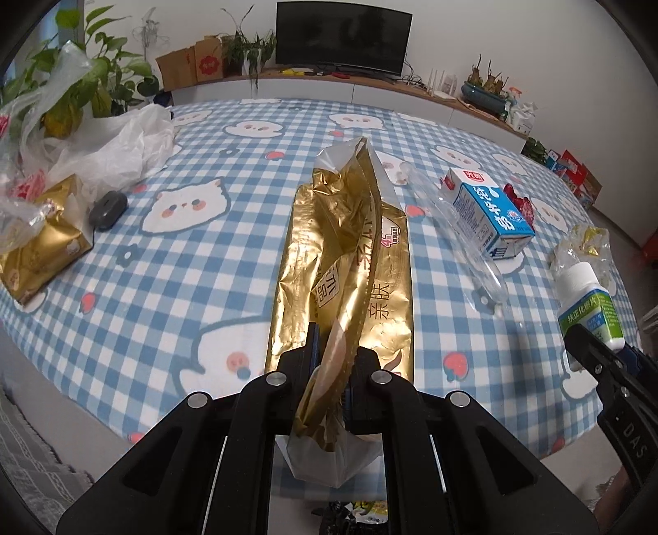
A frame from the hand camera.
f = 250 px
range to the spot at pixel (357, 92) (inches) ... 43
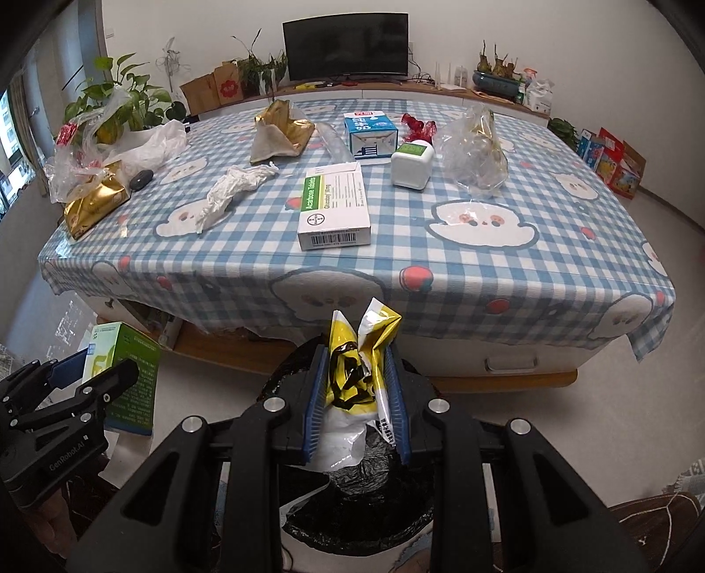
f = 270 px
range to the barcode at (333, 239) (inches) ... 9
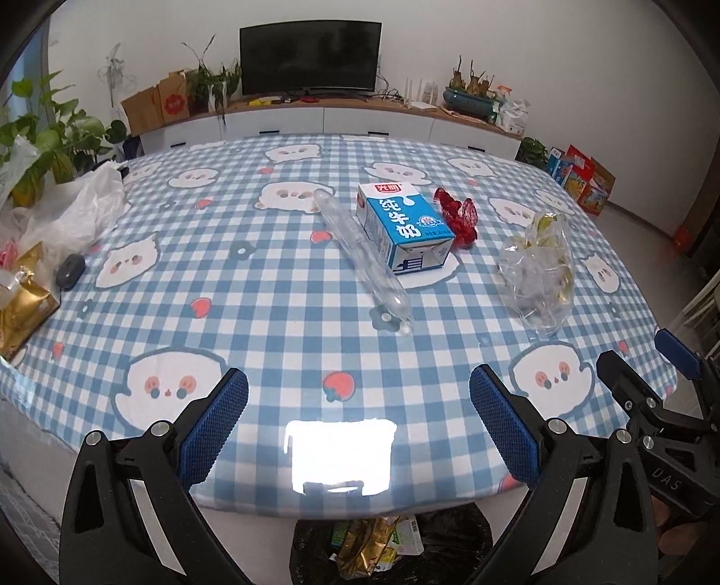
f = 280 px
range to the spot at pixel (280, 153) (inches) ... 17
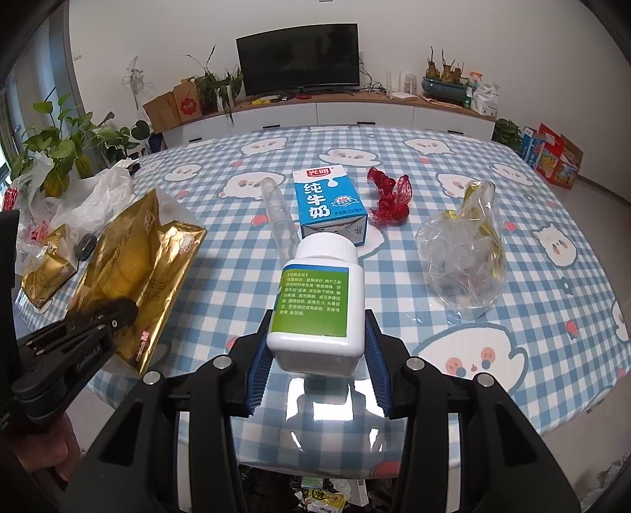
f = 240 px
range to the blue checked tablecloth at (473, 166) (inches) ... 15
